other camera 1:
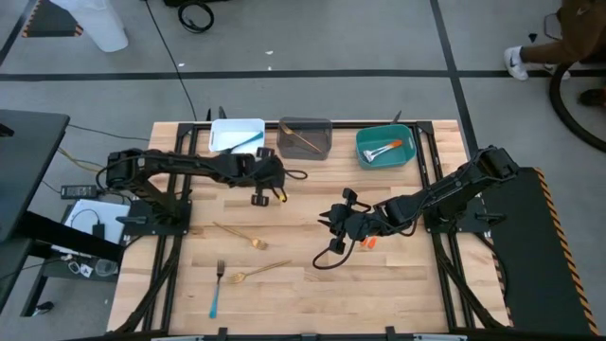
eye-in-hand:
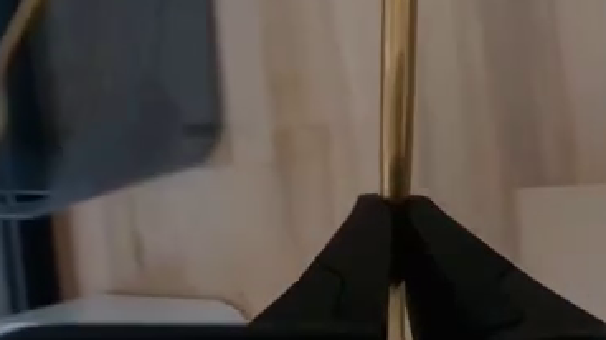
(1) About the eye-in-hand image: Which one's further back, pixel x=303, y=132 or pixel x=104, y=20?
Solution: Pixel x=104, y=20
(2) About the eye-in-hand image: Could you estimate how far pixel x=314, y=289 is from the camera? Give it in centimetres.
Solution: 6.8 cm
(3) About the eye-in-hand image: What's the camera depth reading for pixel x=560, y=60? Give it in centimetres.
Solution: 16.5 cm
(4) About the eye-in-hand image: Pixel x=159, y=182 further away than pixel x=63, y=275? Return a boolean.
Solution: False
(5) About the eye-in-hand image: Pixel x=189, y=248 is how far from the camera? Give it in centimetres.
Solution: 26.1 cm
